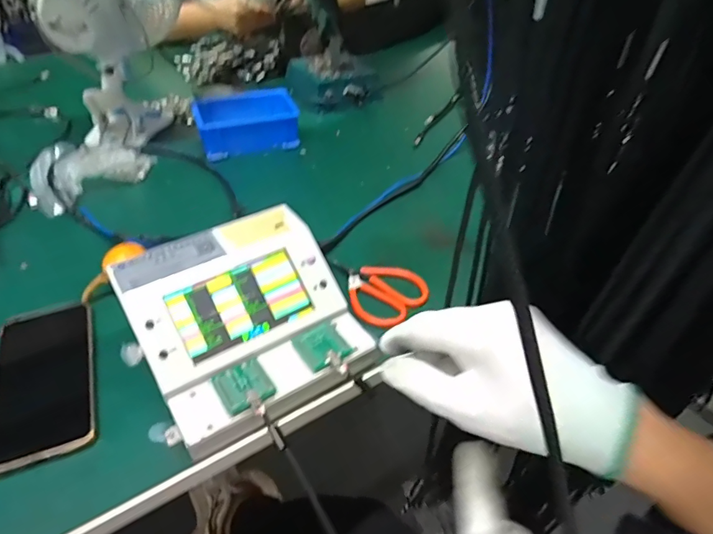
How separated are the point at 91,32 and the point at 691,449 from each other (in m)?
0.73

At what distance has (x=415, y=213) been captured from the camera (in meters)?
0.54

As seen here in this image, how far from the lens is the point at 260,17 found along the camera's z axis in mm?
948

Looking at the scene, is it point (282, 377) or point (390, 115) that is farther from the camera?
point (390, 115)

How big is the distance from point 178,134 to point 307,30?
1.032 feet

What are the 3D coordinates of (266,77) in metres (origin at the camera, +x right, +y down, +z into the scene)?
(-0.170, -0.360, 0.920)

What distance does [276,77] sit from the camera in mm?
924

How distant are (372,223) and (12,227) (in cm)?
42.7

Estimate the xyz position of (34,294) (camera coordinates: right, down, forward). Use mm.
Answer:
(-340, 29, 509)

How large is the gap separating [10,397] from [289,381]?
0.23m

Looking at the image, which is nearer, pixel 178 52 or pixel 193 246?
pixel 193 246

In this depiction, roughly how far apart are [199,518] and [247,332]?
70.0cm

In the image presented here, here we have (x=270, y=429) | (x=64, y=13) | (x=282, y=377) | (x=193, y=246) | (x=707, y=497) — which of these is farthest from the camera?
(x=64, y=13)

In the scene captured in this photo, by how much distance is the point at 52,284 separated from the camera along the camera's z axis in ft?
1.71

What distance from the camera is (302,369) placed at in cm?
39.2

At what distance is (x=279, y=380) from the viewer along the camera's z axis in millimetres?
382

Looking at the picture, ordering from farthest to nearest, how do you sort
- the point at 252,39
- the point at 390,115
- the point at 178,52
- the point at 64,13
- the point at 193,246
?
the point at 252,39 > the point at 178,52 > the point at 390,115 > the point at 64,13 > the point at 193,246

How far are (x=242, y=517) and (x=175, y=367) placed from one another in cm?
59.1

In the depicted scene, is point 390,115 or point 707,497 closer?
point 707,497

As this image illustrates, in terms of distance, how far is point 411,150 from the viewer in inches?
28.11

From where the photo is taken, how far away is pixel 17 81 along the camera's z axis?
86.5 centimetres

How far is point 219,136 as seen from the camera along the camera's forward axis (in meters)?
0.68

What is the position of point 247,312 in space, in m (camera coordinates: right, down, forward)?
(-0.094, 0.039, 0.408)
